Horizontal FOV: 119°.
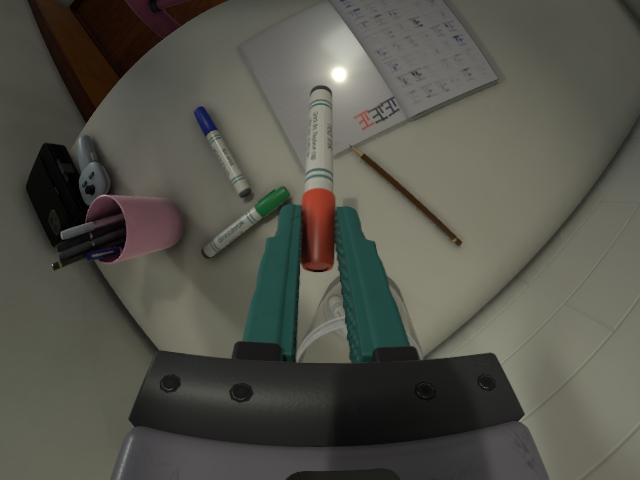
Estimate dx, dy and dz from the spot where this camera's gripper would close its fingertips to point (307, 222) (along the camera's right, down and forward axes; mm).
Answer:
(-6, 2, -8)

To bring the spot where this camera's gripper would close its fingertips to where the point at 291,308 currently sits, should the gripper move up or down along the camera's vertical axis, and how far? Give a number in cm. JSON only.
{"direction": "down", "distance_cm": 3.2}

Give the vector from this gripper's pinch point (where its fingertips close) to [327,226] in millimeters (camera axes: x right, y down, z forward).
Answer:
(5, 4, -10)

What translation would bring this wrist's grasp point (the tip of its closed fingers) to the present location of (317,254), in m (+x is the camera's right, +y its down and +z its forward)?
(0.000, 0.018, -0.017)

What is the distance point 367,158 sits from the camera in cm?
34.6

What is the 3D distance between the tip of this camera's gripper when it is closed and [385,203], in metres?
0.21

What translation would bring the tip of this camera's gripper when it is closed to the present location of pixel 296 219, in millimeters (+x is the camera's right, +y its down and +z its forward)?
(-10, 2, -21)

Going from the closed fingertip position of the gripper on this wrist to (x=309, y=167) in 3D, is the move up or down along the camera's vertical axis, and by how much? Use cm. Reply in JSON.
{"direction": "up", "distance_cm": 3.1}

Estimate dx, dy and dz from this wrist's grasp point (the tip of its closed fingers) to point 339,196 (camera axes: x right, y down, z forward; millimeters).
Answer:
(24, -40, 195)

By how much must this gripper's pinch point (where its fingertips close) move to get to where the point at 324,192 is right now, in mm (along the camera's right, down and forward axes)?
(3, -14, -2)

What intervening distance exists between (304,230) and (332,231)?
15 mm

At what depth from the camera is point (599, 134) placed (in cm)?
29.4

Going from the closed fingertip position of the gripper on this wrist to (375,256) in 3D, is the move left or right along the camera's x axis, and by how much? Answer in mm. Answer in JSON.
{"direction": "right", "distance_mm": 23}

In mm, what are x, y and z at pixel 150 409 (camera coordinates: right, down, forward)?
(-33, 33, 47)

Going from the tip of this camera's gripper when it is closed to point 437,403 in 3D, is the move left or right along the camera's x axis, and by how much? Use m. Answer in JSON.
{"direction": "right", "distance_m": 0.024}

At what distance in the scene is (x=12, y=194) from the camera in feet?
1.15

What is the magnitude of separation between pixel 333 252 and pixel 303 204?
0.105ft

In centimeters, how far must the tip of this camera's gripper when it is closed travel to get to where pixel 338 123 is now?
22.4

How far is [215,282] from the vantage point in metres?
0.40

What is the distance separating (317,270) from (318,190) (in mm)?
43
